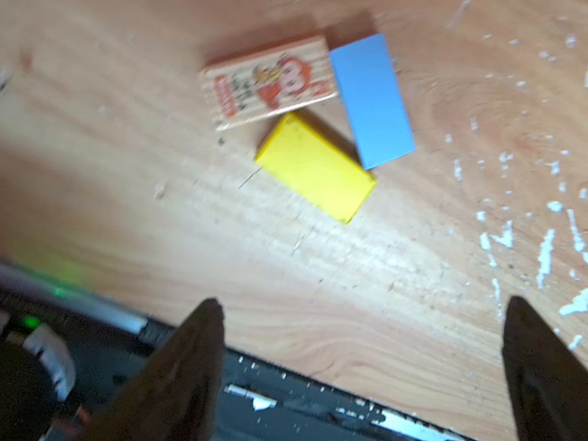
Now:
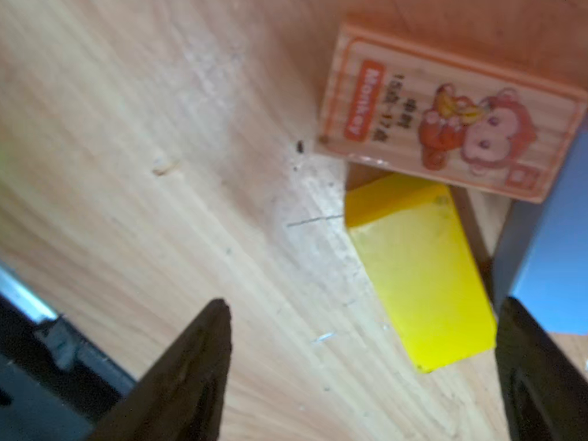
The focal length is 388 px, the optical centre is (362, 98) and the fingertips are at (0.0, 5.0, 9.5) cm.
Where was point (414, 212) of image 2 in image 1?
[281, 135]
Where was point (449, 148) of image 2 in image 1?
[276, 94]
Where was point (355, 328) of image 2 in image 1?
[311, 229]
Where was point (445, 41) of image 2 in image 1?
[252, 50]
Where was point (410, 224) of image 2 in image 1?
[284, 143]
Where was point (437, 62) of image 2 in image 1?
[247, 60]
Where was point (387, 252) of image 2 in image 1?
[283, 163]
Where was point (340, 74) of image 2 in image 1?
[206, 90]
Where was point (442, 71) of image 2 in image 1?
[251, 63]
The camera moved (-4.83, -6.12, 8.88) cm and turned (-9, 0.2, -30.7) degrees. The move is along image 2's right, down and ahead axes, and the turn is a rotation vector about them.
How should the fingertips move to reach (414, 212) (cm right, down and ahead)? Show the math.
Same point in image 1: (281, 135)
Lens distortion: small
With the camera's turn undone = (281, 135) rotated by (9, -0.2, 30.7) degrees = (288, 30)
Disparity in y = 30 − 212 = -182 px
Pixels from centre = 30 − 98 = -68 px
Depth = (focal length × move down − pixels from centre × move ahead) / disparity = (388 × (-6.12) − (-68) × 8.88) / (-182) = (-2374.56 − (-603.84)) / (-182) = -1770.72 / (-182) = 9.7 cm
Right of the camera ≈ 1.3 cm
Down from the camera ≈ 2.7 cm
Offset = (right, down, depth) − fingertips = (1.3, 2.7, 9.7) − (0.0, 5.0, 9.5) = (1.3, -2.3, 0.2) cm
Between the fingers? no
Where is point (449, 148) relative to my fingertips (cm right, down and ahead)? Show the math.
Same point in image 1: (276, 94)
Lens distortion: small
With the camera's turn undone = (276, 94) rotated by (9, -0.2, 30.7) degrees = (303, -10)
Disparity in y = -10 − 148 = -158 px
Pixels from centre = -10 − 98 = -108 px
Depth = (focal length × move down − pixels from centre × move ahead) / disparity = (388 × (-6.12) − (-108) × 8.88) / (-158) = (-2374.56 − (-959.04)) / (-158) = -1415.52 / (-158) = 9.0 cm
Right of the camera = (x − centre x) × depth / focal length = (449 − 362) × 9.0 / 388 = 2.0 cm
Down from the camera = (y − centre y) × depth / focal length = (148 − 98) × 9.0 / 388 = 1.2 cm
Offset = (right, down, depth) − fingertips = (2.0, 1.2, 9.0) − (0.0, 5.0, 9.5) = (2.0, -3.8, -0.5) cm
Between the fingers? no
